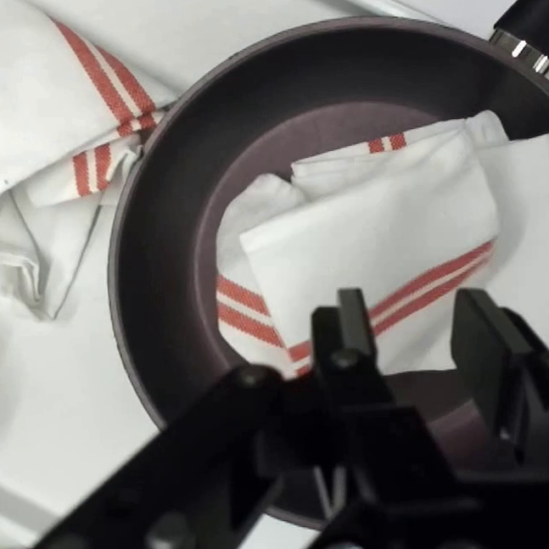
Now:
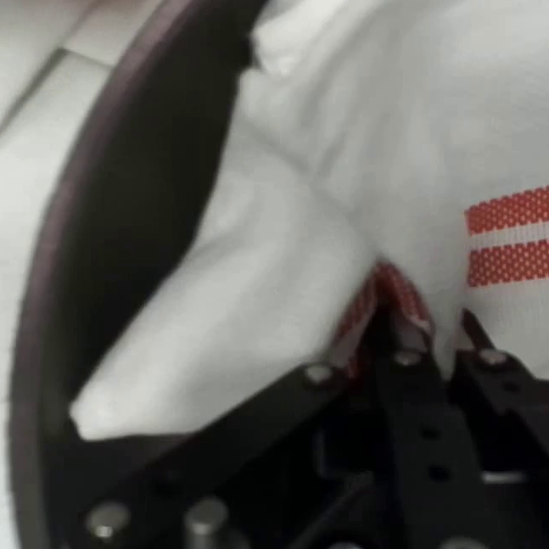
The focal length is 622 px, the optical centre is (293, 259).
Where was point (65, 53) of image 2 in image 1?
[101, 206]
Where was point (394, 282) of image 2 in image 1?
moved
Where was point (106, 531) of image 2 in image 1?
on the gripper
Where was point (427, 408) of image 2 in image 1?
on the gripper
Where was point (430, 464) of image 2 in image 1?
on the gripper
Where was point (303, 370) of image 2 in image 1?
on the gripper
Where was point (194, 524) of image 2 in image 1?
on the gripper
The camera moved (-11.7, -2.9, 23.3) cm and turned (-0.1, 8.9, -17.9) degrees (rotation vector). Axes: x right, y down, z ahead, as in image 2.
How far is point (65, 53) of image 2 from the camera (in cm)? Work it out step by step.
Same point in image 1: (101, 206)
Lens distortion: small
Corrected for the turn = (101, 206) rotated by (0.1, -8.9, 17.9) degrees = (19, 126)
Parallax in y = 126 − 53 = 73 px
Pixels from centre = 126 − 259 = -133 px
Depth = (focal length × move down − pixels from centre × move ahead) ÷ parallax = (622 × (-2.9) − (-133) × 23.3) ÷ 73 = (-1803.8 − (-3098.9)) ÷ 73 = 1295.1 ÷ 73 = 17.7 cm
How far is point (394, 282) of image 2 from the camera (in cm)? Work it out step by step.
Same point in image 1: it moved, so can't triangulate
Estimated depth ≈ 15.6 cm
